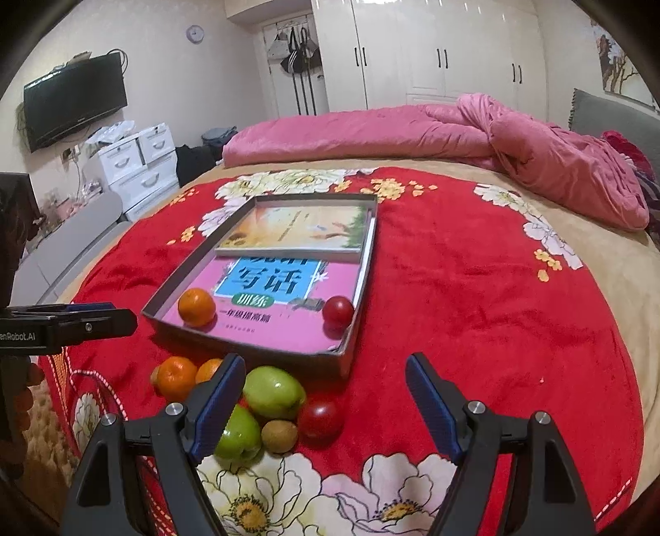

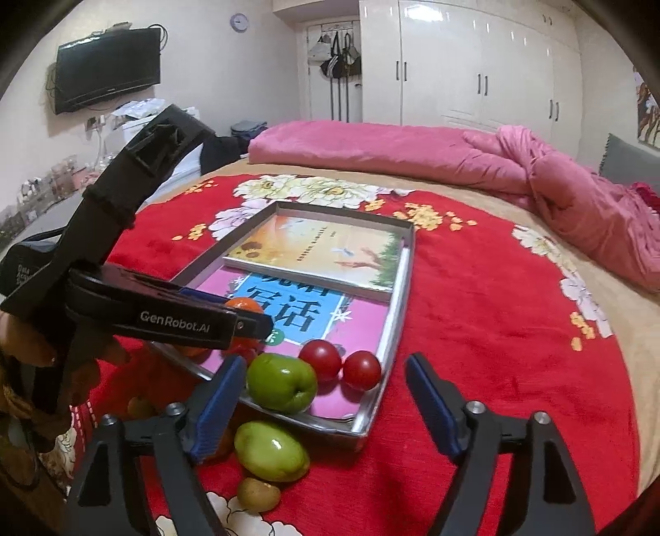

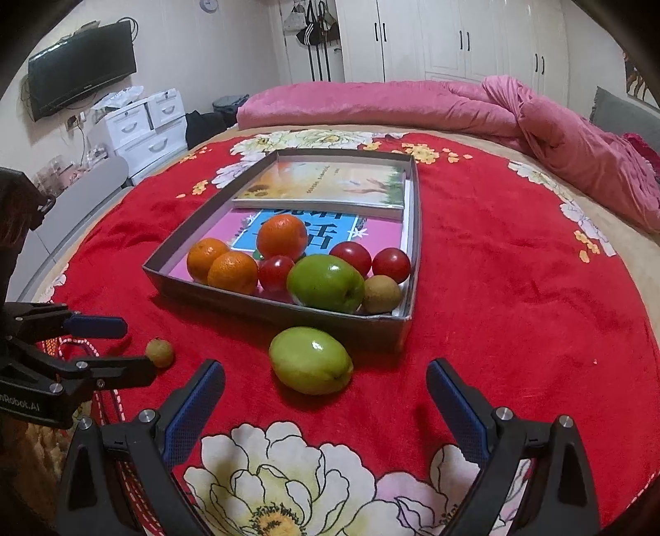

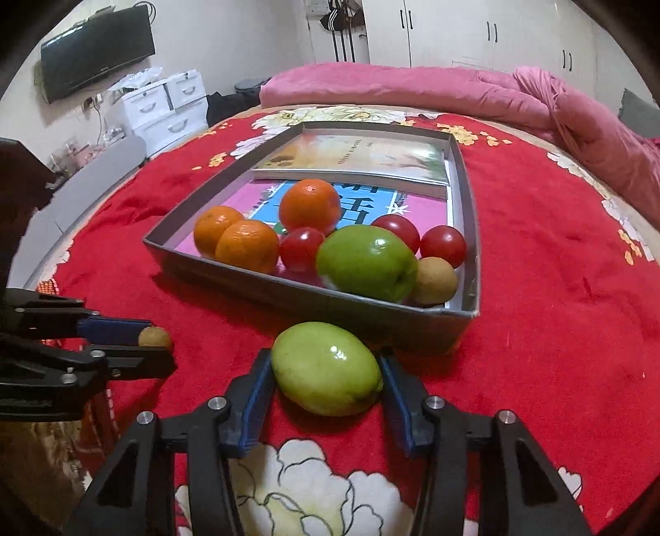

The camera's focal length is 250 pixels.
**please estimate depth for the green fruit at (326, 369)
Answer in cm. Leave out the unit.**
9.2

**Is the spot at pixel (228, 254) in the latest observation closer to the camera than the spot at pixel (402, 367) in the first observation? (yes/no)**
Yes

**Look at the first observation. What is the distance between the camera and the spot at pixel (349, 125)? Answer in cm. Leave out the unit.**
69.8

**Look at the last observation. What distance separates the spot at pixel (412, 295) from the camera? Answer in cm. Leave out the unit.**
12.4

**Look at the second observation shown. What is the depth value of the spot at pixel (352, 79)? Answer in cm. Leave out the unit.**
235.4

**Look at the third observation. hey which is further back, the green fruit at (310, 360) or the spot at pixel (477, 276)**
spot at pixel (477, 276)

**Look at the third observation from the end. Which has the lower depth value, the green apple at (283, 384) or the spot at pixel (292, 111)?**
green apple at (283, 384)

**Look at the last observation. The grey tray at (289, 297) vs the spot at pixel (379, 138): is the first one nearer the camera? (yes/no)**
Yes

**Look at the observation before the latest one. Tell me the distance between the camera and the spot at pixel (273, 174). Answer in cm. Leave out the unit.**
34.3

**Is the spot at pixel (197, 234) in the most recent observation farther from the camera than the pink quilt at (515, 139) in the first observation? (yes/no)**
No

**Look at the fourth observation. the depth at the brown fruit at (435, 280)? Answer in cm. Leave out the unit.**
11.6

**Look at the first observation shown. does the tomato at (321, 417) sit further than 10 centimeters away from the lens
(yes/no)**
Yes

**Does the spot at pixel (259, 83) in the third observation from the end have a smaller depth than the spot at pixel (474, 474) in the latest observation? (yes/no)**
No

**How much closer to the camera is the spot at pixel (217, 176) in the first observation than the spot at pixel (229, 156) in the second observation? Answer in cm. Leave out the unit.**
71.0

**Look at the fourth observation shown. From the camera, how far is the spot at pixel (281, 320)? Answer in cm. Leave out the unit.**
13.9

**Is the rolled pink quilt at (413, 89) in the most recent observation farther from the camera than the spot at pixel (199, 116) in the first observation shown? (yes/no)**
No

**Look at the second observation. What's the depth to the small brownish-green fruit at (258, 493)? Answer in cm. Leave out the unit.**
11.0

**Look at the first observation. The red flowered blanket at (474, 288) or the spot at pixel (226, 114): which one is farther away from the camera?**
spot at pixel (226, 114)

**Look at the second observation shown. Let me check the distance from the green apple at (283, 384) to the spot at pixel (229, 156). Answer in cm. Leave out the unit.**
175.9

